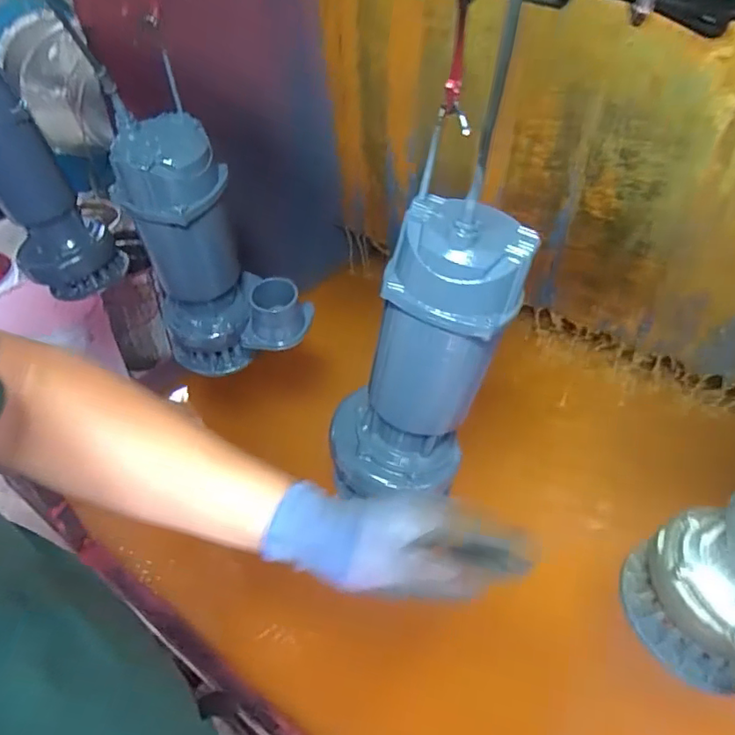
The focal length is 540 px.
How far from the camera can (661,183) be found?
41.64 inches

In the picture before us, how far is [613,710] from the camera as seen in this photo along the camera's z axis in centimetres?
106.3

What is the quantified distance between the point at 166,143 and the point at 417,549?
595mm

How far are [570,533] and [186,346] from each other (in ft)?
3.123

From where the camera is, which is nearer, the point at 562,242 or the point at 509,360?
the point at 562,242

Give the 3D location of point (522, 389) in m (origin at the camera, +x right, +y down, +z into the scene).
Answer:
(0.442, 0.061, 1.551)

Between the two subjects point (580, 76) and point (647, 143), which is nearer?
point (647, 143)

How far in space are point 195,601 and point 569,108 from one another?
51.83 inches

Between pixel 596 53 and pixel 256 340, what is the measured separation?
2.911 ft

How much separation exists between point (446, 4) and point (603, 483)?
111.0 cm

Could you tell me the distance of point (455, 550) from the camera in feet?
1.269

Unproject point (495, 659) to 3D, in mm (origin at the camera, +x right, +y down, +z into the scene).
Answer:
(275, 629, 1172)

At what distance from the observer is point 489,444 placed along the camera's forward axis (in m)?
1.450

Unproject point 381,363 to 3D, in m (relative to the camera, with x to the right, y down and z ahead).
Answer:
(0.014, -0.004, 0.568)

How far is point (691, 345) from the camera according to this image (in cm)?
123.9

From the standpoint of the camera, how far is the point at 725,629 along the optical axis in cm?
50.3

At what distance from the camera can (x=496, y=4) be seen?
3.390ft

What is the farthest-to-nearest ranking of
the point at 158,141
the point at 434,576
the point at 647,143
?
the point at 647,143
the point at 158,141
the point at 434,576

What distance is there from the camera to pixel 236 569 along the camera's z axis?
4.261ft

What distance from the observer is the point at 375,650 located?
1207mm

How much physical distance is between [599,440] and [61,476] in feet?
4.198

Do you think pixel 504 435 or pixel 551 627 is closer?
pixel 551 627

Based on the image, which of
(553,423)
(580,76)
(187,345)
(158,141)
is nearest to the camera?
(158,141)
